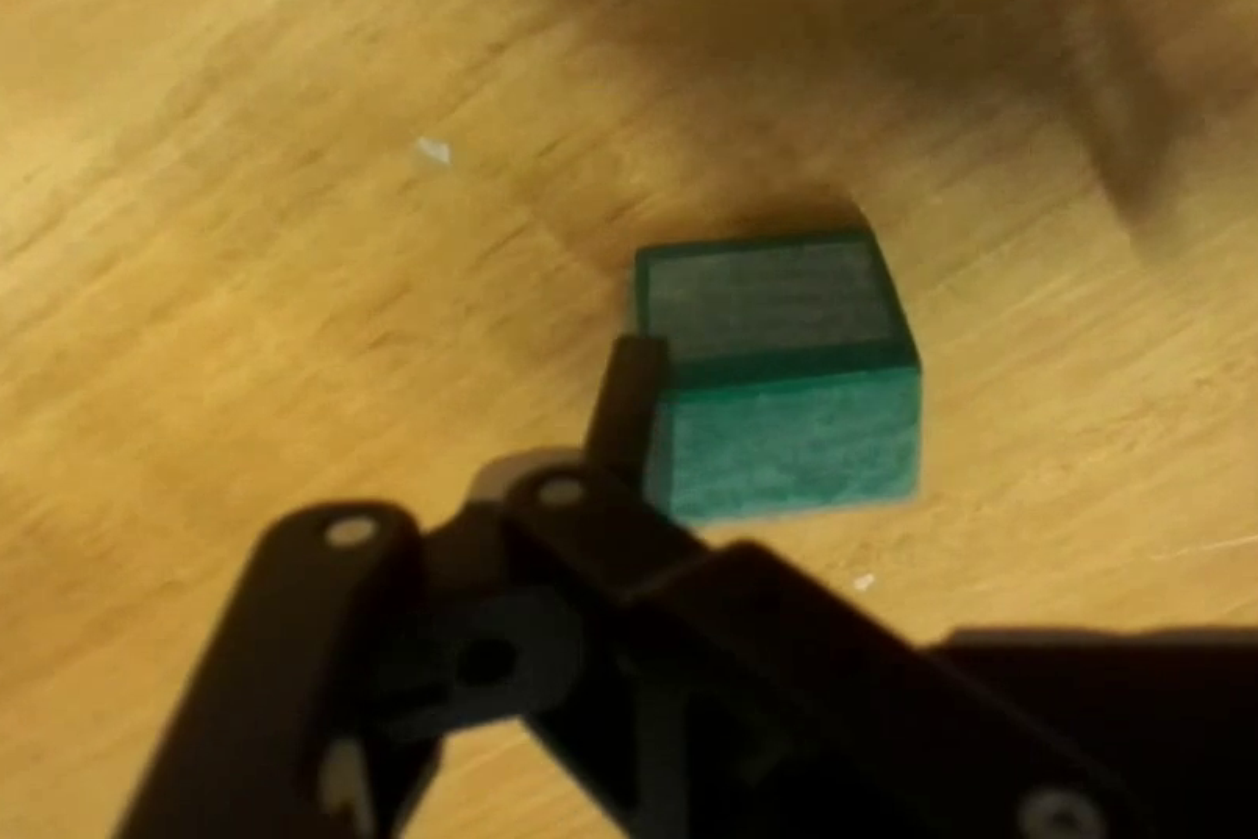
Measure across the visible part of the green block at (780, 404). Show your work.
Real size ≈ 4.4 cm
Edges: (762, 237), (792, 513)
Size in pixels = sqrt((792 - 762)^2 + (513 - 237)^2) = 278 px
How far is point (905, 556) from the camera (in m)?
0.24
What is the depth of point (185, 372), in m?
0.19
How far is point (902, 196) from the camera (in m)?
0.19
